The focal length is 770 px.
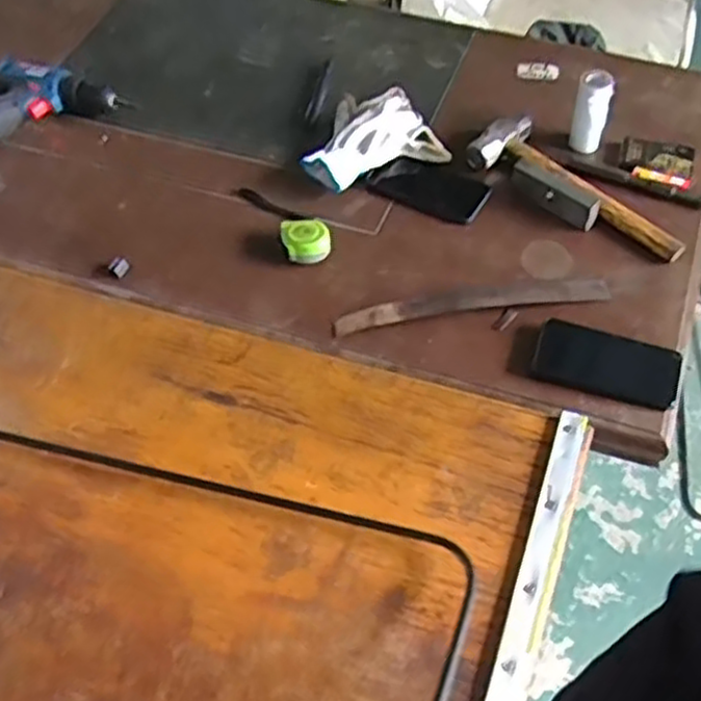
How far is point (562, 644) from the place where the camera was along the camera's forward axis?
139.3 centimetres

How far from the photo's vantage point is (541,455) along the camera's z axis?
0.793 metres

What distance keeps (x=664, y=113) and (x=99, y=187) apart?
31.76 inches

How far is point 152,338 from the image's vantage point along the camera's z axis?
935 millimetres

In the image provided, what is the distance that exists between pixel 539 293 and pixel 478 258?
0.100 metres

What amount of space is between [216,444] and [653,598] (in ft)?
3.402

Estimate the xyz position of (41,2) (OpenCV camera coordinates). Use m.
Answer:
(-0.520, -0.587, 1.457)

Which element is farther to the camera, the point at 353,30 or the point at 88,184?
the point at 353,30

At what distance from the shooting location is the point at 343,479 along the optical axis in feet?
2.639

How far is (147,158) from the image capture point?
113.4 centimetres

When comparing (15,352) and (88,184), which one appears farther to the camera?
(88,184)

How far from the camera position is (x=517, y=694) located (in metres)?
0.661

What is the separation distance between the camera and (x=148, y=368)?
35.83 inches

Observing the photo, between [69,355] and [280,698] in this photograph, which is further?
[69,355]

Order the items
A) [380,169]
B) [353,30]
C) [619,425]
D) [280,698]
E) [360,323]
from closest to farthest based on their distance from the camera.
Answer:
[280,698]
[619,425]
[360,323]
[380,169]
[353,30]

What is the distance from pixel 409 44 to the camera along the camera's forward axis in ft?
4.119

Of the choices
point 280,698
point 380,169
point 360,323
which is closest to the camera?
point 280,698

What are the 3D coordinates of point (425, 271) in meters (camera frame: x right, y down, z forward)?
(0.096, -0.097, 0.981)

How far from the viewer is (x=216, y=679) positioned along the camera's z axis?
2.278 ft

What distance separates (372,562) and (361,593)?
0.115 feet

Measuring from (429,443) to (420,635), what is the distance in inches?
8.11

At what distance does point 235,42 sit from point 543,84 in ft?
1.575

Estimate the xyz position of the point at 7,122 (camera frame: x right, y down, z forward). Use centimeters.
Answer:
(-46.4, -30.7, 115.6)
